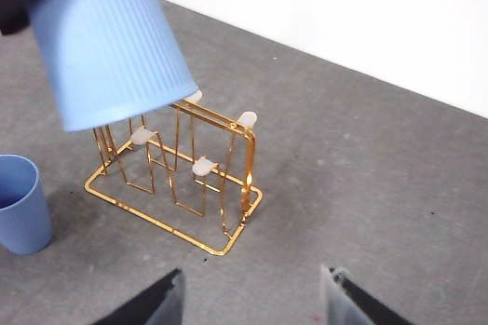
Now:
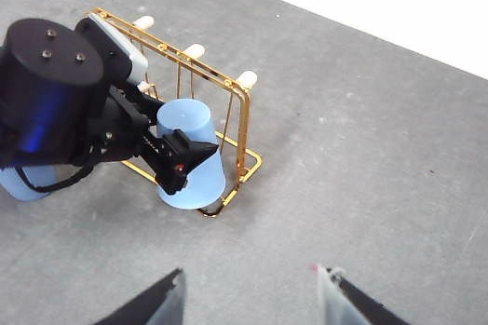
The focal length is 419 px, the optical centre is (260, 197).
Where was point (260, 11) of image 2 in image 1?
[257, 54]
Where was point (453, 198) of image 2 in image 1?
[455, 241]
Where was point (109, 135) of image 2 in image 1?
moved
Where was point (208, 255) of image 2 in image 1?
[207, 307]
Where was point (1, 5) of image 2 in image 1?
[1, 52]
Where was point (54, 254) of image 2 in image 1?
[50, 311]
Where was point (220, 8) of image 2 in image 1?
[217, 52]
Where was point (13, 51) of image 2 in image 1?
moved
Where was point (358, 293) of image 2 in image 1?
on the gripper
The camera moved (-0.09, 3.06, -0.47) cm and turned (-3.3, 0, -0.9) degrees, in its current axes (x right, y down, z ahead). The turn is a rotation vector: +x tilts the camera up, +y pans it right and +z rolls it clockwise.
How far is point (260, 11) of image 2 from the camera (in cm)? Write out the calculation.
Same point in image 1: (257, 54)
Lens distortion: small
Without the rotation = (257, 54) rotated by (3.3, 0, 0.9) degrees = (259, 26)
Parallax in y = 26 - 11 = 15 px
Pixels from centre = 26 - 197 = -171 px
Depth = (focal length * move down - pixels from centre * move ahead) / parallax = (419 * 3.06 - (-171) * (-0.47)) / 15 = (1282.14 - 80.37) / 15 = 1201.77 / 15 = 80.1 cm
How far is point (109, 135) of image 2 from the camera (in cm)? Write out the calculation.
Same point in image 1: it moved, so can't triangulate
Depth by eye ~ 33.9 cm
